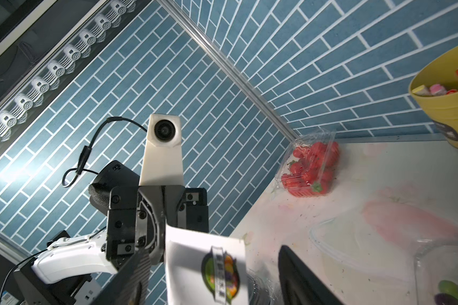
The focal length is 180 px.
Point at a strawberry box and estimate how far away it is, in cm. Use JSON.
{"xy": [304, 175], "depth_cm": 49.9}
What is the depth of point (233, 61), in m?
0.723
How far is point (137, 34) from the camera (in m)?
0.708
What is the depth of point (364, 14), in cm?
32.9
